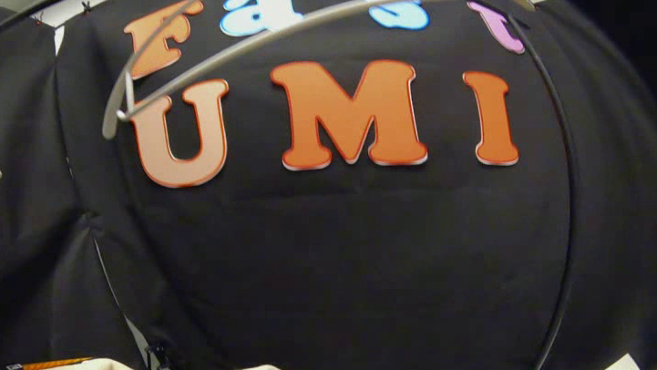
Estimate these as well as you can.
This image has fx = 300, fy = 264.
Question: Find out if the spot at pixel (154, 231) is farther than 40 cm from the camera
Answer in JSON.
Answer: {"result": true}

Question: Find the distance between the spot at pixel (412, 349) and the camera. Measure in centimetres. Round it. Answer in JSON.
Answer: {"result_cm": 78}

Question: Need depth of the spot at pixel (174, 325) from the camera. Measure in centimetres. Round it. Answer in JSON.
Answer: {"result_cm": 78}

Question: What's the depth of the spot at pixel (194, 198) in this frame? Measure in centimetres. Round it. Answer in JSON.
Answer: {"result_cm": 74}

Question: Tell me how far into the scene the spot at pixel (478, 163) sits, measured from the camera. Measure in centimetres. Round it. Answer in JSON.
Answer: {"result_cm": 75}

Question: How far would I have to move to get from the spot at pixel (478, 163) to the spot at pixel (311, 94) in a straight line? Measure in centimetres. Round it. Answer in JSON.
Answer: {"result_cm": 50}

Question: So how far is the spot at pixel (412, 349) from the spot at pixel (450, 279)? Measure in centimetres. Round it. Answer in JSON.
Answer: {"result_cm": 29}

